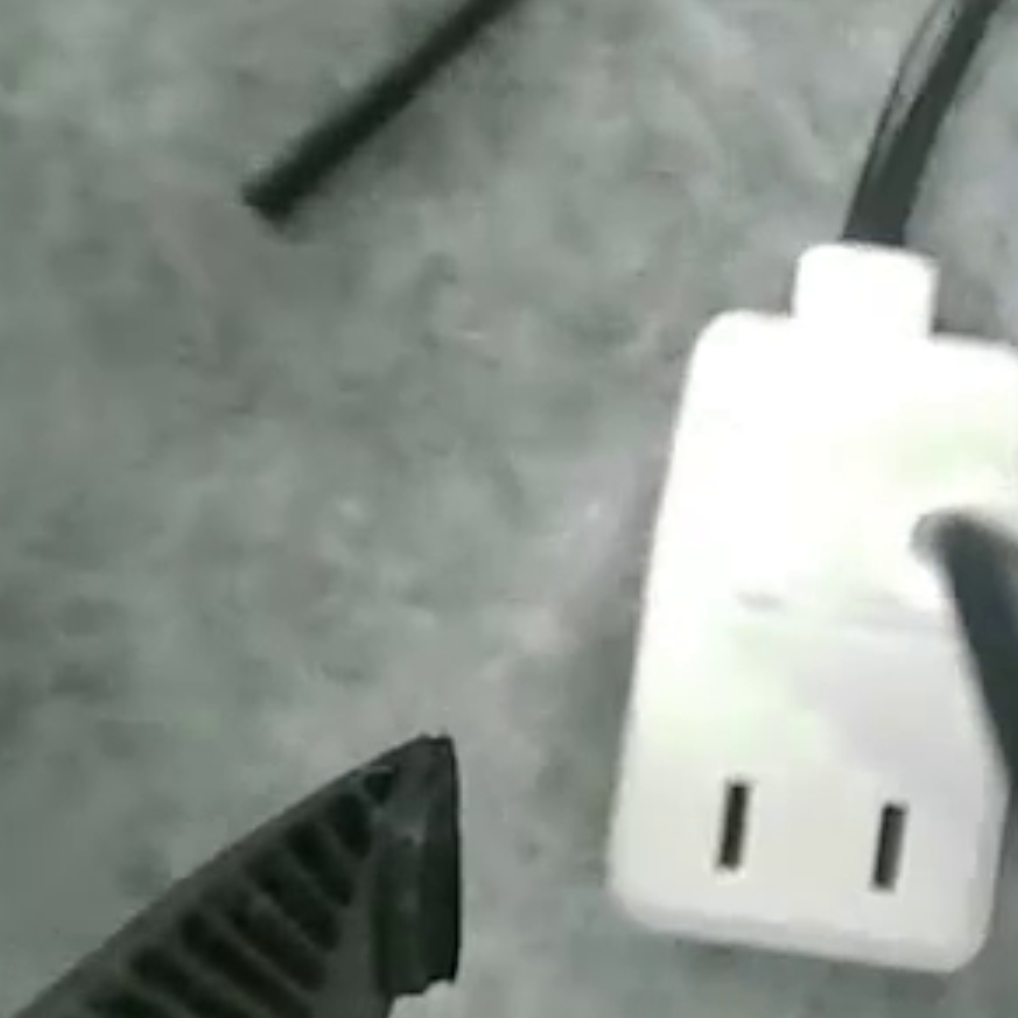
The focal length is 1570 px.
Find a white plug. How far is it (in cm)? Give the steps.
Location: (809, 806)
Opposite edges: (788, 948), (895, 253)
Span in the image = sqrt((895 - 788)**2 + (948 - 253)**2) = 703 px
Real span ~ 5.7 cm
Distance from the camera = focal length * real span / span in the image = 1570 * 5.7 / 703 = 12.7 cm
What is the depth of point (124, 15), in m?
0.145
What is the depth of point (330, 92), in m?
0.144
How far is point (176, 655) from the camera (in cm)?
14.5
